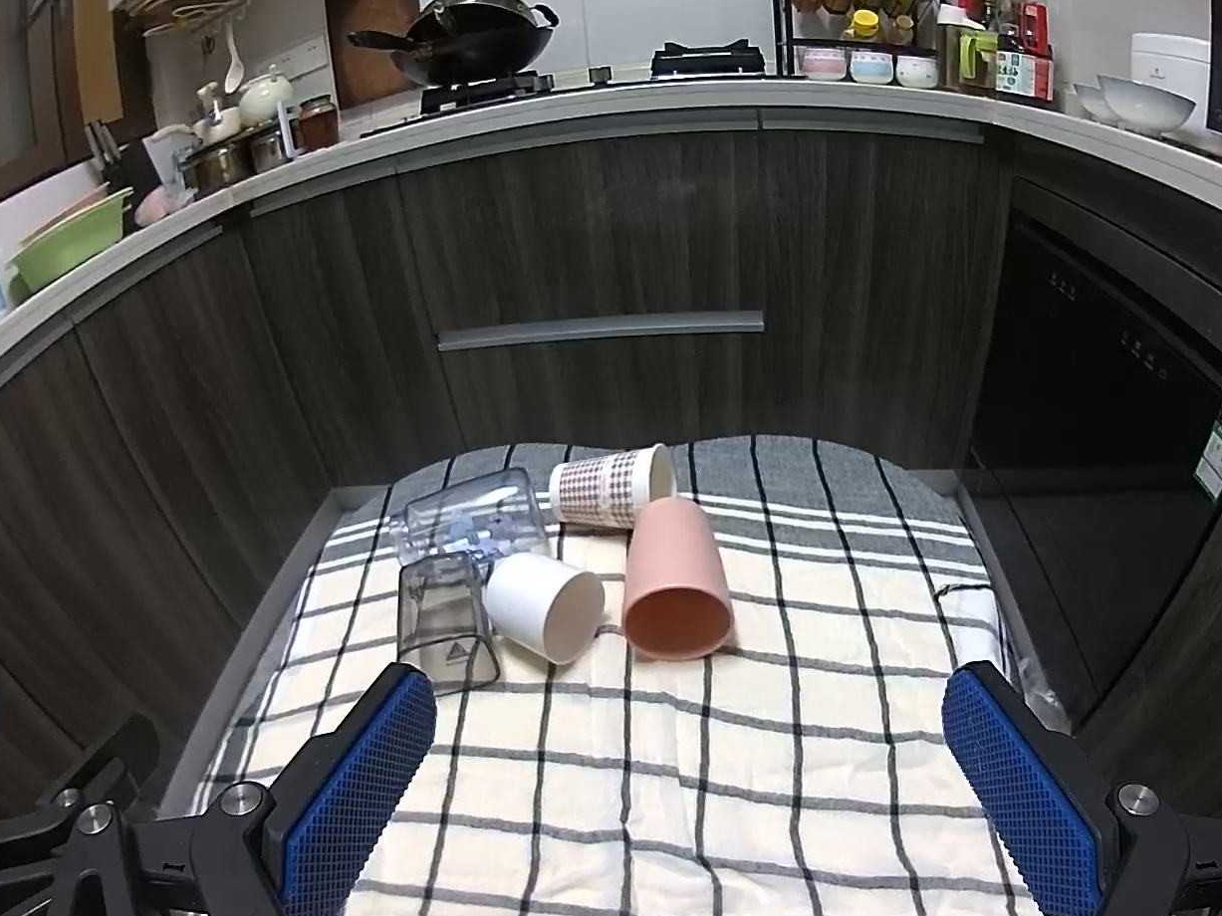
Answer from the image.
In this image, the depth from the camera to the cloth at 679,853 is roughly 30.8 cm.
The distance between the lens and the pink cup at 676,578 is 38.8 cm.
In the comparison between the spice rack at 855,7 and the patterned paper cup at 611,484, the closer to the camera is the patterned paper cup.
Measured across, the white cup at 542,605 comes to 8.6 cm.
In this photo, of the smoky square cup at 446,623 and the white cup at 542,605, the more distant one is the smoky square cup.
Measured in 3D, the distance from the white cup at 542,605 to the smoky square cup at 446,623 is 11.6 cm.
